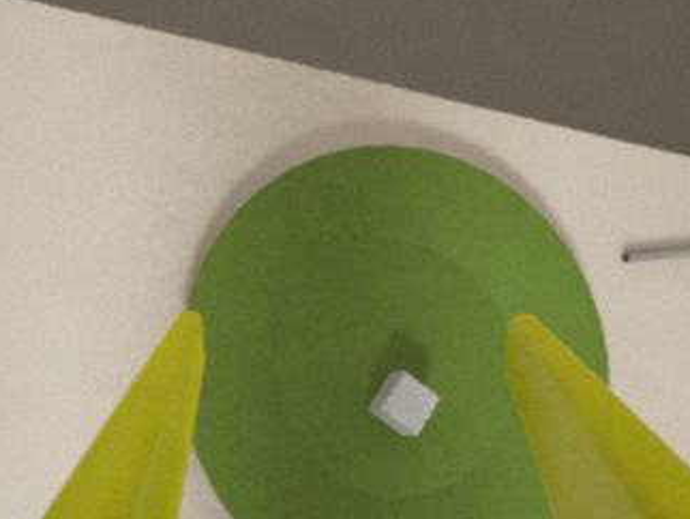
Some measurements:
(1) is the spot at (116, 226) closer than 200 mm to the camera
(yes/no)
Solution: No.
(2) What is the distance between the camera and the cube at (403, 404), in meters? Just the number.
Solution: 0.400
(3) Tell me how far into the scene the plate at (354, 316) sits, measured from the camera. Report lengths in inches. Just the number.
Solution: 16.7
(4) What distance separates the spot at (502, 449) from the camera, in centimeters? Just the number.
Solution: 43.3
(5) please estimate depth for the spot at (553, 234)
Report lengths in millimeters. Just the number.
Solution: 454
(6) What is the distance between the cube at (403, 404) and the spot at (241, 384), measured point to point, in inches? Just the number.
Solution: 3.1
